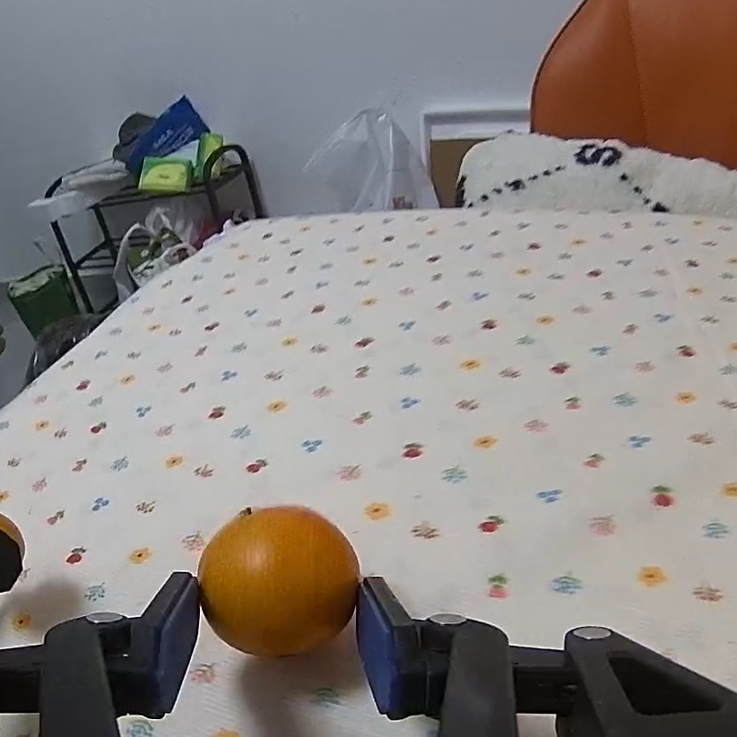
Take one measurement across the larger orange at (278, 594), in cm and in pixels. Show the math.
Actual size: about 3.3 cm
Edges: (278, 507), (278, 655)
Size in the image = 655 - 507 = 148 px
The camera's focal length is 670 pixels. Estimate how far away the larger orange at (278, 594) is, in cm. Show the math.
Depth = focal length * actual size / size in the image = 670 * 3.3 / 148 = 14.9 cm
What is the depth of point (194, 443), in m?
0.268
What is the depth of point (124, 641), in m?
0.103
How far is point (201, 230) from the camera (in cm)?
172.5
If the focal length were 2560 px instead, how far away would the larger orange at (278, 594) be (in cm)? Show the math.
Depth = focal length * actual size / size in the image = 2560 * 3.3 / 148 = 57.1 cm
